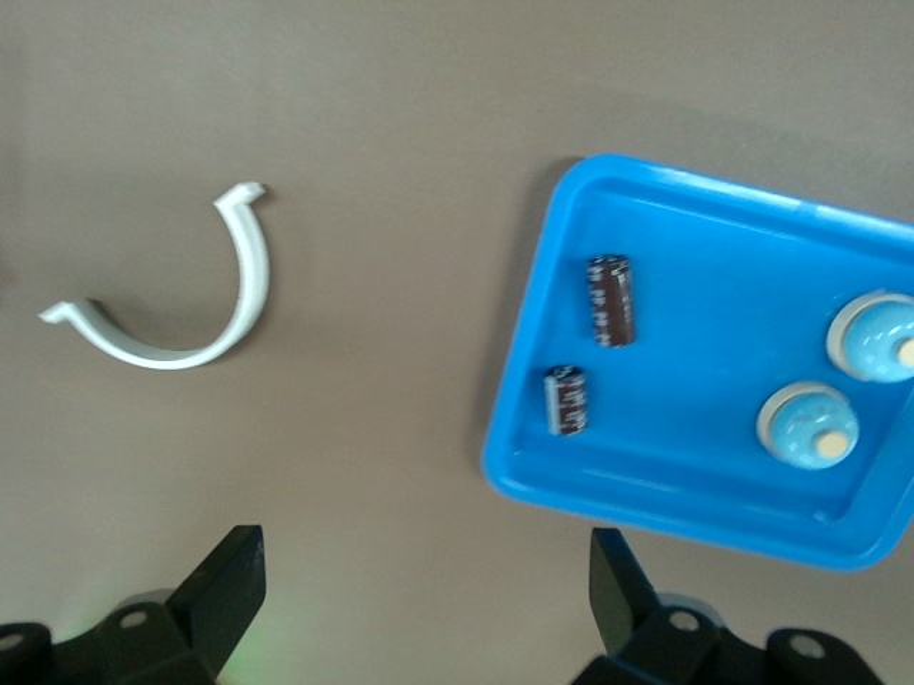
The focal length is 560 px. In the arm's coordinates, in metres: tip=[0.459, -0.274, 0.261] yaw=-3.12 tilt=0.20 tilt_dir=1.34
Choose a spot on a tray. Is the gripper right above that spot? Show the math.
Tray: at (744, 271)
Where the gripper would land: (465, 329)
Gap right in the picture ≈ 0.204 m
Gap up in the picture ≈ 0.044 m
Picture right, in the arm's axes = (cos(yaw), sin(yaw)) = (cos(-3.12), sin(-3.12)) = (-1.000, -0.022)
Picture up, in the arm's axes = (-sin(yaw), cos(yaw)) = (0.022, -1.000)
Move = gap right × picture right + gap up × picture up = 0.204 × (-1.000, -0.022) + 0.044 × (0.022, -1.000) = (-0.203, -0.048) m
Goal = tip + move = (0.459, -0.274) + (-0.203, -0.048) = (0.256, -0.322) m
Distance to move = √((-0.203)² + (-0.048)²) = 0.209 m
Lined up (within 0.02 m)? 0.209 ≥ 0.02, so no
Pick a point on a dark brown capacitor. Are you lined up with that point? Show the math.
Dark brown capacitor: at (607, 270)
Where the gripper would land: (465, 329)
Gap right in the picture ≈ 0.099 m
Gap up in the picture ≈ 0.050 m
Picture right, in the arm's axes = (cos(yaw), sin(yaw)) = (cos(-3.12), sin(-3.12)) = (-1.000, -0.022)
Picture up, in the arm's axes = (-sin(yaw), cos(yaw)) = (0.022, -1.000)
Move = gap right × picture right + gap up × picture up = 0.099 × (-1.000, -0.022) + 0.050 × (0.022, -1.000) = (-0.098, -0.052) m
Goal = tip + move = (0.459, -0.274) + (-0.098, -0.052) = (0.361, -0.326) m
Distance to move = √((-0.098)² + (-0.052)²) = 0.111 m
Lined up (within 0.02 m)? 0.111 ≥ 0.02, so no
